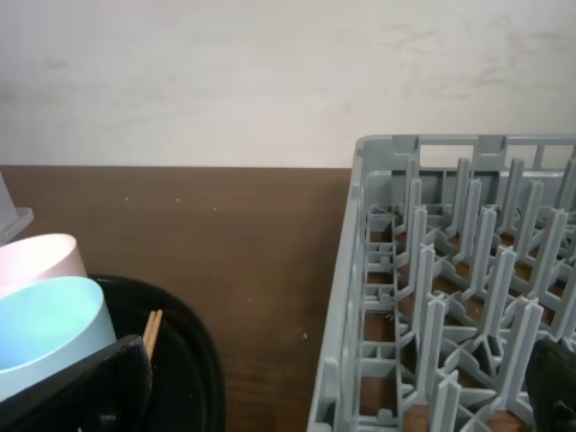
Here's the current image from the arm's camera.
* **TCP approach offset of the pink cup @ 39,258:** 18.8 centimetres
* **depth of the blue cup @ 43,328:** 25.4 centimetres
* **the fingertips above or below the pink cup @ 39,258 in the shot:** below
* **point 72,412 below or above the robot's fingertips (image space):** below
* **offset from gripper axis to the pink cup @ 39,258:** left 23.2 centimetres; down 8.6 centimetres
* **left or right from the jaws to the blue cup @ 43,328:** left
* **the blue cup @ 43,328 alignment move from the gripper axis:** left 19.1 centimetres; down 10.3 centimetres
